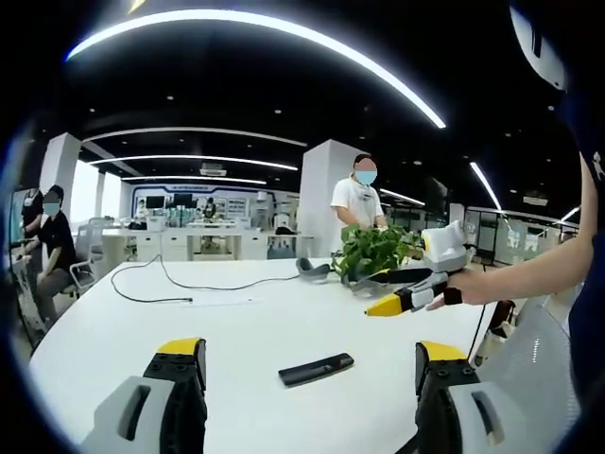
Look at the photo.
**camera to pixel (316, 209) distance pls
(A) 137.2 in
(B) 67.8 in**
(A) 137.2 in

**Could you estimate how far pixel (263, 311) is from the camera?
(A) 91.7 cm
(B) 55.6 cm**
(B) 55.6 cm

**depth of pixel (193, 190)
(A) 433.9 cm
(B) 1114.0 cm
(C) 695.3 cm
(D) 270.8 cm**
(A) 433.9 cm

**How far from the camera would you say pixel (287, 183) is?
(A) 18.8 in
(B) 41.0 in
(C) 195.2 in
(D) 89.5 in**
(C) 195.2 in

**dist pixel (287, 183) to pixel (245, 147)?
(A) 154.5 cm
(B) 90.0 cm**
(A) 154.5 cm

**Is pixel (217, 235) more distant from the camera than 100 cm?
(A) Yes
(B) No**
(A) Yes

